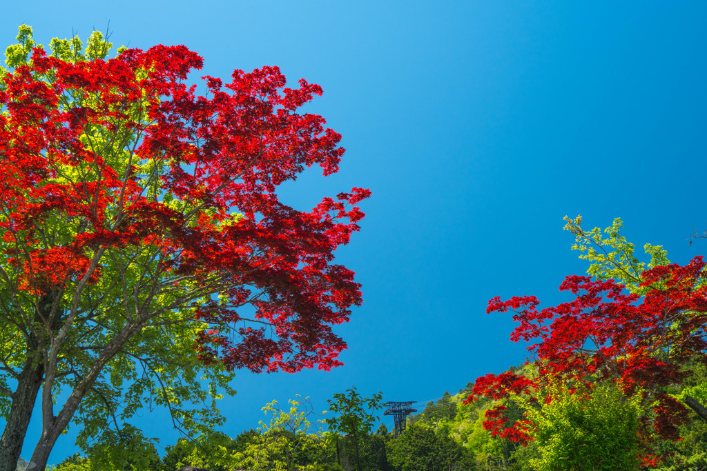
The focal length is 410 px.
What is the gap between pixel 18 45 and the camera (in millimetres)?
11109

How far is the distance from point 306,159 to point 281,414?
13.8 meters

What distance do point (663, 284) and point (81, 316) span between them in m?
16.3

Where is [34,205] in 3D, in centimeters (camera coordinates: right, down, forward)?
(-680, -65, 873)

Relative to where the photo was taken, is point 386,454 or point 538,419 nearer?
point 538,419

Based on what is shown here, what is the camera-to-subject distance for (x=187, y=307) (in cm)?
1159

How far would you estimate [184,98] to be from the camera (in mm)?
7438

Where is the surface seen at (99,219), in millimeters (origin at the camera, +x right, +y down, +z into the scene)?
(-5292, -331, 8523)

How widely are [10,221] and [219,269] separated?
5.25 meters

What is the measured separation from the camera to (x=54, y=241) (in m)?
10.5

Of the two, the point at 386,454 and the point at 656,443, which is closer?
the point at 656,443

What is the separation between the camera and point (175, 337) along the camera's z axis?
1172 centimetres

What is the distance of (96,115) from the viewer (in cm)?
765

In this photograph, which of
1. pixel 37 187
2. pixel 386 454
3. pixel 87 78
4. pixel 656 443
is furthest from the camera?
pixel 386 454

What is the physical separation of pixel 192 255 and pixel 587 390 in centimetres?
958

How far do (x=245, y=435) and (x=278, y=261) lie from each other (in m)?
27.5

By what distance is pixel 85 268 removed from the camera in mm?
9312

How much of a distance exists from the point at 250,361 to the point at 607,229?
1720 cm

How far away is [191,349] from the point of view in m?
10.8

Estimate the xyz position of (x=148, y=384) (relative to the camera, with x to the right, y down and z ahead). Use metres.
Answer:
(-5.30, 3.85, 10.55)

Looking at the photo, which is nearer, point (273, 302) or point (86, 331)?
point (273, 302)

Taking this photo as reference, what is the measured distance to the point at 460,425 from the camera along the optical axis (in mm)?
48656

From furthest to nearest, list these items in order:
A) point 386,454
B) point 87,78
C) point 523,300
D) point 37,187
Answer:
point 386,454 > point 523,300 > point 37,187 > point 87,78
